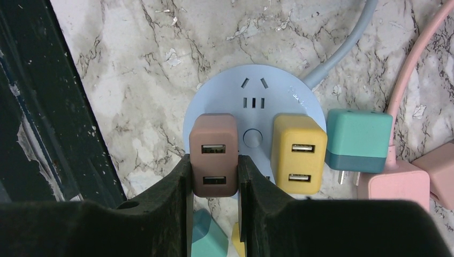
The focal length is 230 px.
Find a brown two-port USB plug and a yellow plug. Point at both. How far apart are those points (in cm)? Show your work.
Brown two-port USB plug: at (213, 155), depth: about 12.2 cm
Yellow plug: at (298, 152), depth: about 12.2 cm
Difference in the image plane: about 4.5 cm
Depth difference = 12.2 - 12.2 = 0.0 cm
Distance = sqrt(difference in the image plane^2 + depth difference^2) = sqrt(4.5^2 + 0.0^2) = 4.5 cm
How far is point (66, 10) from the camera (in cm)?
19.3
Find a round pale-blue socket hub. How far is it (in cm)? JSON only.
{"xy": [254, 88], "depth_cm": 15.8}
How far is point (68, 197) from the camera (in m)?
0.239
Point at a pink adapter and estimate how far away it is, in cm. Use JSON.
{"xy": [393, 184], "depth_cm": 17.5}
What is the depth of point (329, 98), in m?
0.190
